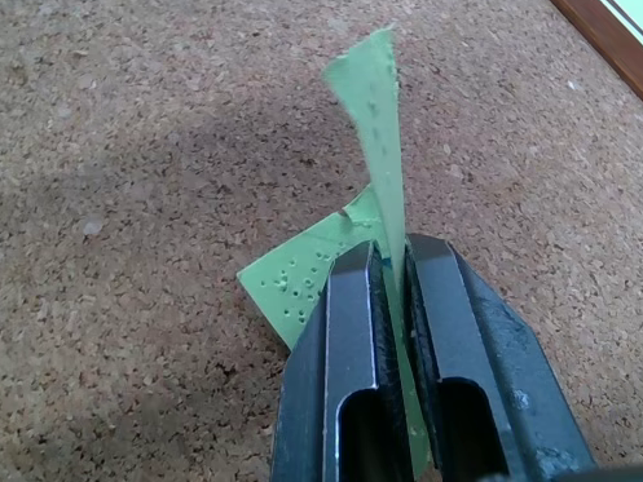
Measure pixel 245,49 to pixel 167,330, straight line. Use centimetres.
7.7 cm
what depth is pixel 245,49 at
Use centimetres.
13.3 cm
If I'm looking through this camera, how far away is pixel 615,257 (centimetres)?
13.1 cm
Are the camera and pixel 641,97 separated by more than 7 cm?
yes
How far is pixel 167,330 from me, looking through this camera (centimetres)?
9.8 cm
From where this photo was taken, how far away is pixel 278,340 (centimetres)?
10.2 cm
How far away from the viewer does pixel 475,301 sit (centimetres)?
7.3 cm
